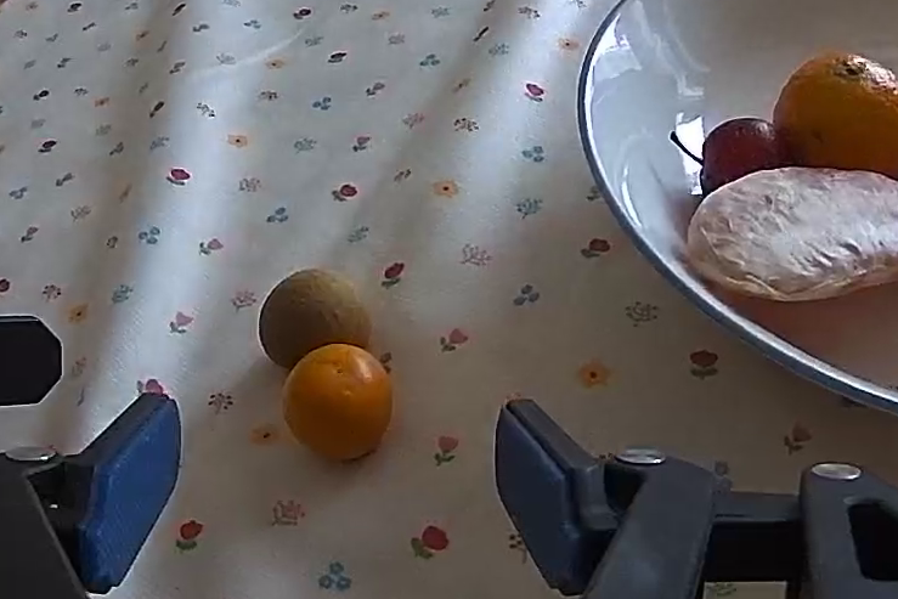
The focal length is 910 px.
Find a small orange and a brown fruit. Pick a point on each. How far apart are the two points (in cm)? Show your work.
Small orange: at (337, 400), depth ≈ 19.6 cm
Brown fruit: at (312, 318), depth ≈ 21.5 cm
Offset across the image ≈ 1.7 cm
Depth offset = 21.5 − 19.6 = 1.9 cm
Straight-line distance = √(offset across the image² + depth offset²) = √(1.7² + 1.9²) = 2.5 cm
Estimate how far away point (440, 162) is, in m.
0.272
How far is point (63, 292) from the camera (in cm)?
27.6
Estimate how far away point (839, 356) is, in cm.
17.2
